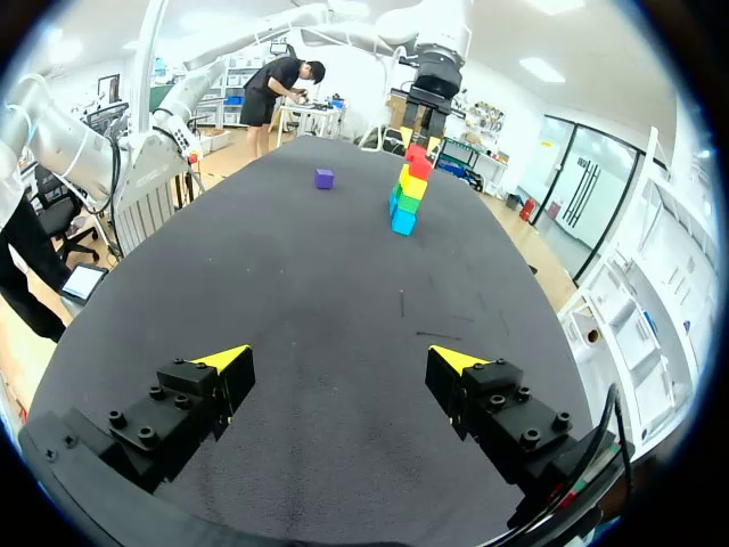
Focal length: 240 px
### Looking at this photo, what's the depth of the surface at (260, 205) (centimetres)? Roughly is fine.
36 centimetres

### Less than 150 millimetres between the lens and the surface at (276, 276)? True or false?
false

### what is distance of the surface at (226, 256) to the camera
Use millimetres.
256 millimetres

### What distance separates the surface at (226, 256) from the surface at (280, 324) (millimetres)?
114 millimetres

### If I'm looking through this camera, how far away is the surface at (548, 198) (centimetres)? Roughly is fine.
303 centimetres

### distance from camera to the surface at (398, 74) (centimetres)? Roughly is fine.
312 centimetres

